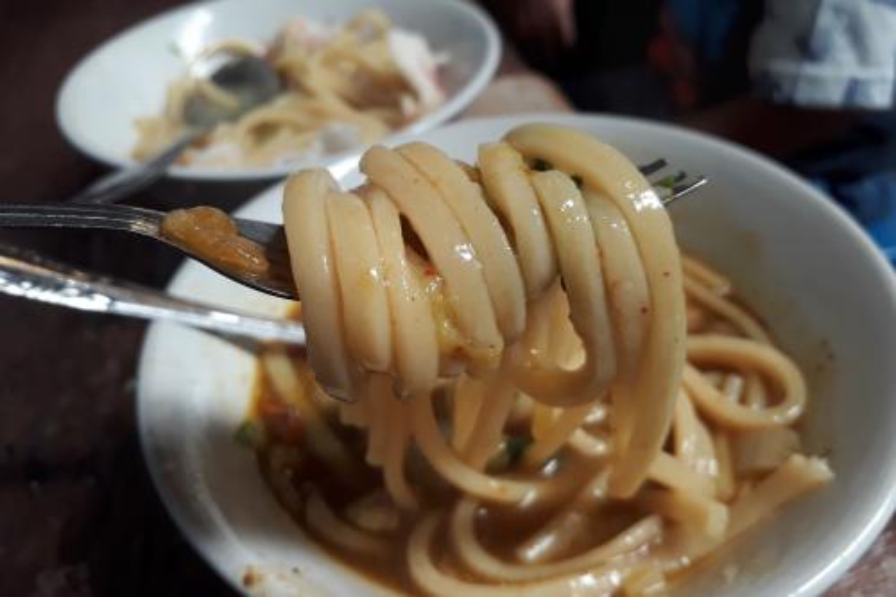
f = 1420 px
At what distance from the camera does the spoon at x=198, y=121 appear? Roughly 0.626 m.
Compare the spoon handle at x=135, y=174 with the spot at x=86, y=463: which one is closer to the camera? The spot at x=86, y=463.
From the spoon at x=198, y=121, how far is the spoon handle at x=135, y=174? Roughly 0.098 m.
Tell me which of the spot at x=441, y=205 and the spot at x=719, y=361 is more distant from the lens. The spot at x=719, y=361.
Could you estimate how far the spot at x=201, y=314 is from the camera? Roughly 0.437 m.
